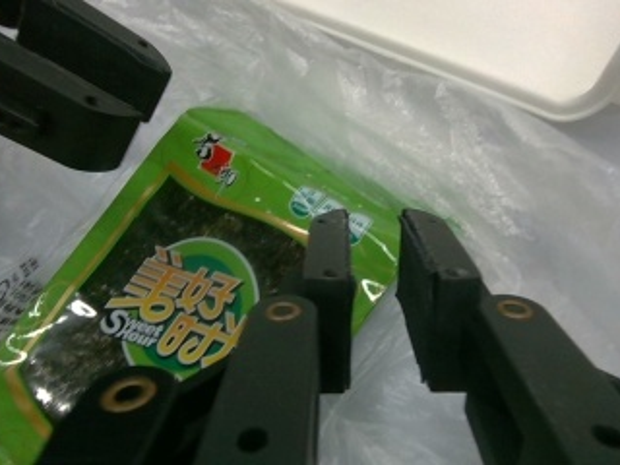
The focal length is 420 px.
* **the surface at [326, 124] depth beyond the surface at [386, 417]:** 38mm.
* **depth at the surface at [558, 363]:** 55mm.
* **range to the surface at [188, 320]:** 144mm.
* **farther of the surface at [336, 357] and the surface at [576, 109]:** The surface at [576, 109].
